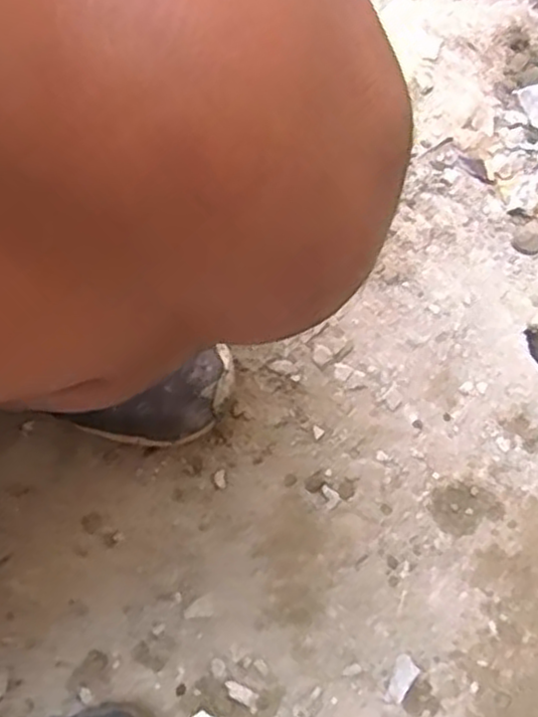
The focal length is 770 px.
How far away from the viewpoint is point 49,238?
17.6 cm

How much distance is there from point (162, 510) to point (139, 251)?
1.350 feet

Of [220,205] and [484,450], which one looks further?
[484,450]

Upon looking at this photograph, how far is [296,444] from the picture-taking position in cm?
57.2

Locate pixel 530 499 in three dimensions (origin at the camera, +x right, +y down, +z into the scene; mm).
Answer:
(186, 99, 556)

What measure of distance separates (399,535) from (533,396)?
143 millimetres

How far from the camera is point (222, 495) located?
563 mm

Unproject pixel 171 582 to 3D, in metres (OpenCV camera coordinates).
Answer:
(-0.066, 0.151, 0.548)

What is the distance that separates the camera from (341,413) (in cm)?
57.6

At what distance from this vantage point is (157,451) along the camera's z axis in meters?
0.577

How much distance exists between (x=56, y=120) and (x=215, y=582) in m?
0.436

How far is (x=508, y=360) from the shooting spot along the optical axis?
58.6cm

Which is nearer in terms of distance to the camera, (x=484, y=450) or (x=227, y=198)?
(x=227, y=198)

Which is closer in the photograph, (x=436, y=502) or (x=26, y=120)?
(x=26, y=120)

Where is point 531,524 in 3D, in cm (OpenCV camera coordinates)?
(18.4, 11.5, 55.1)

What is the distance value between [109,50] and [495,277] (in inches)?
19.75

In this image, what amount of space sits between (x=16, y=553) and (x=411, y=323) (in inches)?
12.92

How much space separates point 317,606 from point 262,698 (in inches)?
2.58

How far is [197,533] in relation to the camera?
1.819 feet

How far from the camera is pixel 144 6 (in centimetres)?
15.0

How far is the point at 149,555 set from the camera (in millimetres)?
554
